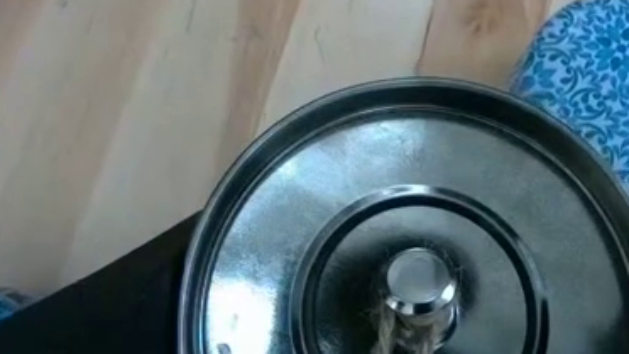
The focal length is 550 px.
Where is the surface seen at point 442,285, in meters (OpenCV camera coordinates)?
(0.018, 0.015, 0.076)

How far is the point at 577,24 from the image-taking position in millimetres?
139

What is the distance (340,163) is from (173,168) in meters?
0.11

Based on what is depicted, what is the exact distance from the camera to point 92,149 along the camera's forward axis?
18.9cm

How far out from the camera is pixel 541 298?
7.8cm

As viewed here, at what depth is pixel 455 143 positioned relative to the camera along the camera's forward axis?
0.08m

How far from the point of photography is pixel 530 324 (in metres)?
0.08

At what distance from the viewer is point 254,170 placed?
0.09 meters

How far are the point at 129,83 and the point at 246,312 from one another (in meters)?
0.13

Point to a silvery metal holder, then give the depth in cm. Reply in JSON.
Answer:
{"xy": [420, 287], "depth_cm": 7.6}

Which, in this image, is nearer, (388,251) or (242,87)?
(388,251)

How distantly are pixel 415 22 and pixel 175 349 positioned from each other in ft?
0.46

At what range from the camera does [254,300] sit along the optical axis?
83 millimetres

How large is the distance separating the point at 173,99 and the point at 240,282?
12.1 centimetres

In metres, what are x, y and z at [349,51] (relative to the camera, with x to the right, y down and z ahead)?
(0.012, -0.043, 0.188)

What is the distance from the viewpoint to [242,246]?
0.08m

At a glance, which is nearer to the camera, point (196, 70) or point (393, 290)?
point (393, 290)
